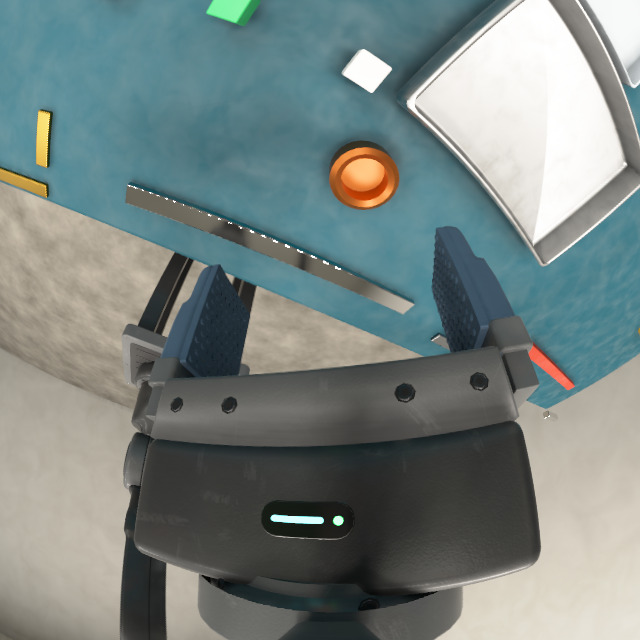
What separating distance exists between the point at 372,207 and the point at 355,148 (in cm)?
6.5

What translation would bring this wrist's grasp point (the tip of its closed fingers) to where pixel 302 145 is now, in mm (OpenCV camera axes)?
(-22, -151, 116)

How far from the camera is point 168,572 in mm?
2348

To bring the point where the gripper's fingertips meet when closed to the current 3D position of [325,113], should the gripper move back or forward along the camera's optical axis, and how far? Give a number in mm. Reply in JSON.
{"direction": "forward", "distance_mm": 90}

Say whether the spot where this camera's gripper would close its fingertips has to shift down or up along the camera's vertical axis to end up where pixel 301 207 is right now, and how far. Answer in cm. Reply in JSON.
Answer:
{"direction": "up", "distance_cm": 10.5}

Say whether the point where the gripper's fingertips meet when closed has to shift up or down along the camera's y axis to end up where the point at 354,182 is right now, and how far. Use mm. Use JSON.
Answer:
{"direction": "up", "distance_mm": 123}

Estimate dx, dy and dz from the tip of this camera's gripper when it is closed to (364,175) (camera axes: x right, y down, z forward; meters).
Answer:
(0.041, -0.128, 0.138)

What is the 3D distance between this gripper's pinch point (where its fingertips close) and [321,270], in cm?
23.9

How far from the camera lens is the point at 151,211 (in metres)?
0.287

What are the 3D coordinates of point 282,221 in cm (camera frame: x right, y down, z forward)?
(-4.3, -11.4, 31.7)

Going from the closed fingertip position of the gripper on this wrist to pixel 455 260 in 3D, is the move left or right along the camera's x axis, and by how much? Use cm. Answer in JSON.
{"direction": "right", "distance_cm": 4.3}

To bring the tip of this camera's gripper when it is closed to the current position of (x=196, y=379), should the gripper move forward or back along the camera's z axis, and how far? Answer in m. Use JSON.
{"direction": "back", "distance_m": 0.053}

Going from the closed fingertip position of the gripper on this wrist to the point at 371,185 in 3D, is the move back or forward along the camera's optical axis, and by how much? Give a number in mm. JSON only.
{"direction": "forward", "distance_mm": 147}

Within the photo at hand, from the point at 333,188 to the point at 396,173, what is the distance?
0.063 m

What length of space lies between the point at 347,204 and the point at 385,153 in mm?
65

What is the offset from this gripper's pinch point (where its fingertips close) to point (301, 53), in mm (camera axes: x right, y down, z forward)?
(-21, -210, 43)

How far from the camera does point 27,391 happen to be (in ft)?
8.028

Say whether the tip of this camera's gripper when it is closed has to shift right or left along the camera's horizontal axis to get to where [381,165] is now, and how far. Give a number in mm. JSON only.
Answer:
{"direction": "right", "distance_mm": 57}

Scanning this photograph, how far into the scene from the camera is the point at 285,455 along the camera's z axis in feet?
0.188

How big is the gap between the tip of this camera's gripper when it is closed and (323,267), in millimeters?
236
